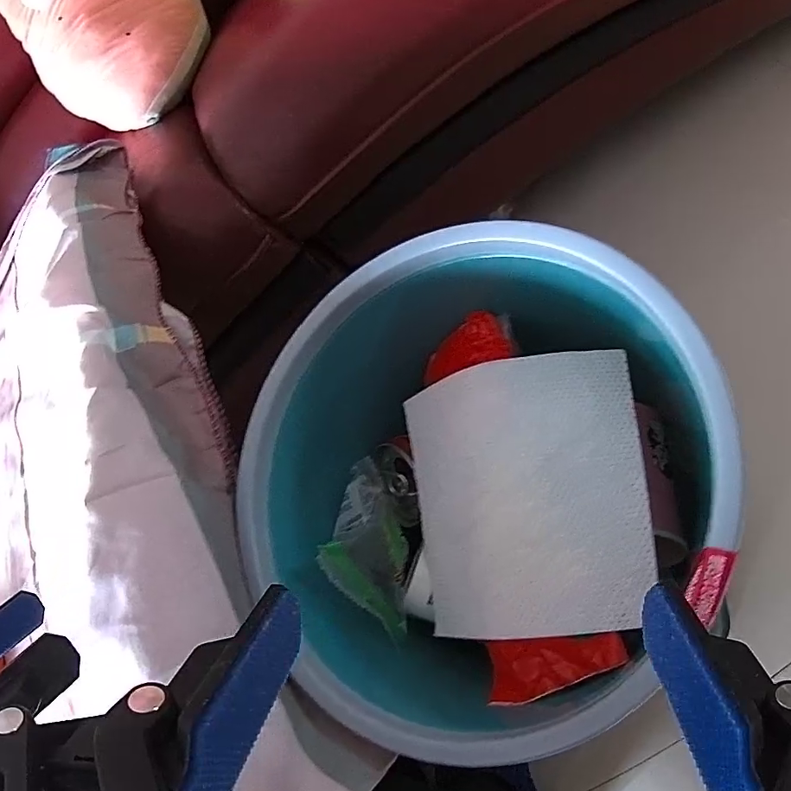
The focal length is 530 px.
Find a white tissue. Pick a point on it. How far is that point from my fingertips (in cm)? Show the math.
Where the fingertips would meet: at (476, 600), depth ≈ 12.9 cm
White tissue: at (526, 448), depth ≈ 24.4 cm
Forward = object depth − fingertip depth = 24.4 − 12.9 = 11.5 cm
Right of the fingertips ≈ 2.3 cm
Down from the fingertips ≈ -3.9 cm
Total distance = √(forward² + right² + down²) = √(11.5² + 2.3² + (-3.9)²) = 12.4 cm
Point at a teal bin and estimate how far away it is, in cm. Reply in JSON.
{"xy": [339, 385], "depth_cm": 28.8}
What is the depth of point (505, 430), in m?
0.25
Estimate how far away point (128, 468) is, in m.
0.22
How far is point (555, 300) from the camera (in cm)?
25.3
